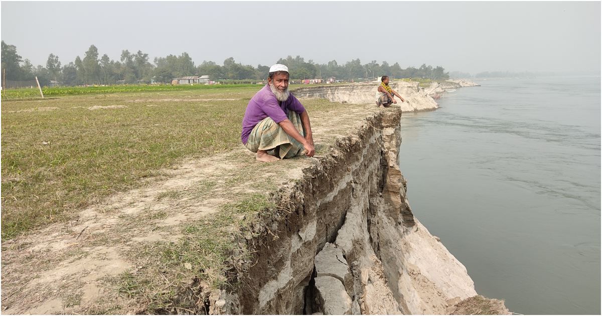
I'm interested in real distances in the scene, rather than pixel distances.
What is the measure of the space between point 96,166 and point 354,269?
4491mm

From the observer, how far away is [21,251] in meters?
3.13

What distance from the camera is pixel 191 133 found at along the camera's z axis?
8766 mm

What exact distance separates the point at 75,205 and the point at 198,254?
207 centimetres

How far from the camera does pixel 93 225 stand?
3602mm

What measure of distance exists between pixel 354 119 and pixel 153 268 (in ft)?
28.0

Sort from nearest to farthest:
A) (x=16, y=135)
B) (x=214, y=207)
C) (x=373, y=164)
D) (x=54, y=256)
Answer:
1. (x=54, y=256)
2. (x=214, y=207)
3. (x=16, y=135)
4. (x=373, y=164)

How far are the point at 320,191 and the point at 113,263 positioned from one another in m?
3.35

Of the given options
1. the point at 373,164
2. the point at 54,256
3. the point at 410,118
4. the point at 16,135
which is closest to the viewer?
the point at 54,256

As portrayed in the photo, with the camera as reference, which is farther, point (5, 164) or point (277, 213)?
point (5, 164)

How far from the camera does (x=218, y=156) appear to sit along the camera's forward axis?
20.9 ft

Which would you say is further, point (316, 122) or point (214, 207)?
point (316, 122)

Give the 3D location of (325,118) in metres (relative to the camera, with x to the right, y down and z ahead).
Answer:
(0.78, -1.26, 11.43)

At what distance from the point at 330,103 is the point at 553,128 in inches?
906

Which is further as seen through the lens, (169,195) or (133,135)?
(133,135)

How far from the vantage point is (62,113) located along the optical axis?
12977 mm

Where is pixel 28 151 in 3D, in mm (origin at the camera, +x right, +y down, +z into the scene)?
(-4839, -111, 6457)

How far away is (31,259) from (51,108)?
15216mm

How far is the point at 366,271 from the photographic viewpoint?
20.9 ft

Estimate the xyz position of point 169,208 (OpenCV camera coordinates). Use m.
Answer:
(-1.42, 0.55, 3.94)

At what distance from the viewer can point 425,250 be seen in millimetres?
10820

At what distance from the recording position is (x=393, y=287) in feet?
26.8

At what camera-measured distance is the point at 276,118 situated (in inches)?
206
